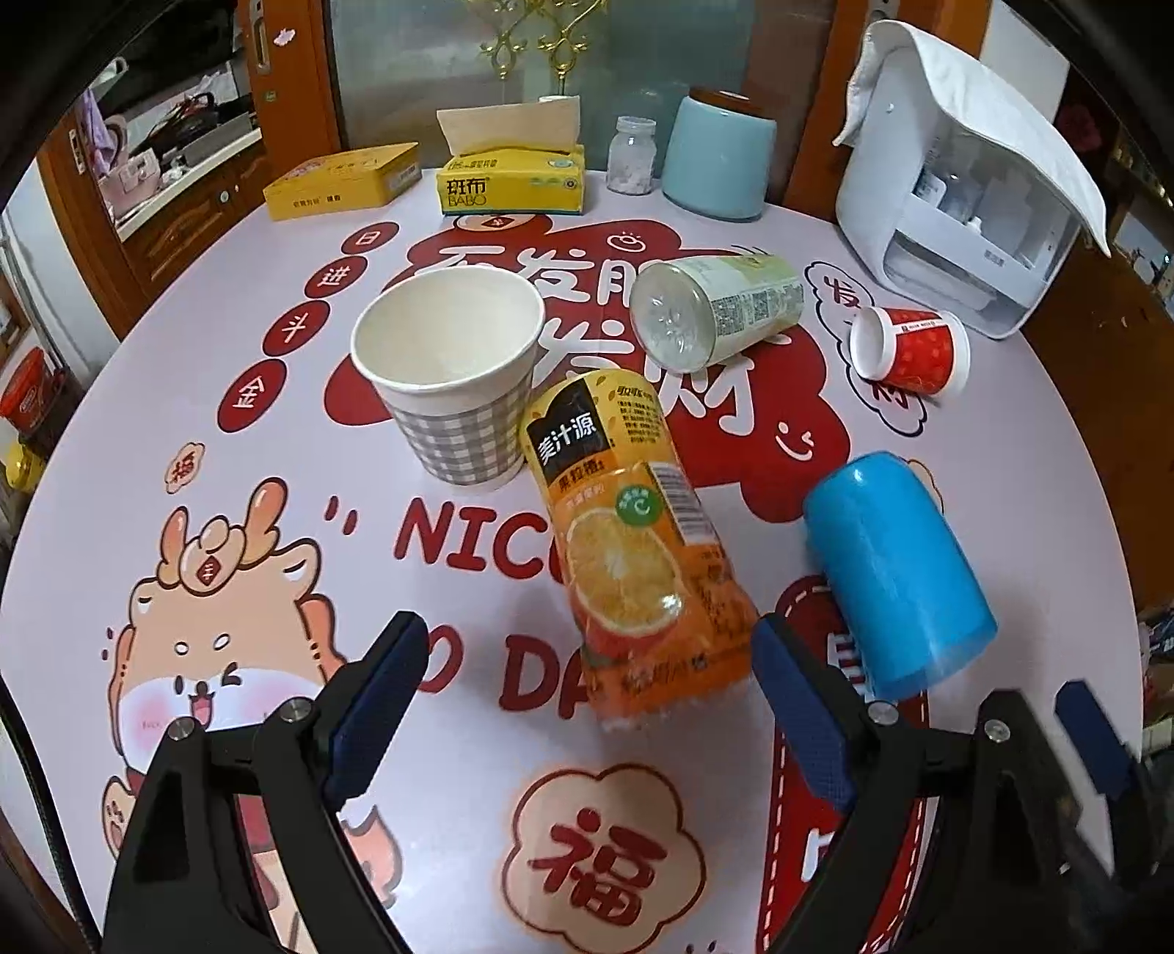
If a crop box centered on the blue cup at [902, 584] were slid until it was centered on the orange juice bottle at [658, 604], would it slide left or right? Left
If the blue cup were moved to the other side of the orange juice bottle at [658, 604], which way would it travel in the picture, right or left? Left
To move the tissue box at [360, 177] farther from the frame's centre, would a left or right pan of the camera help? Right
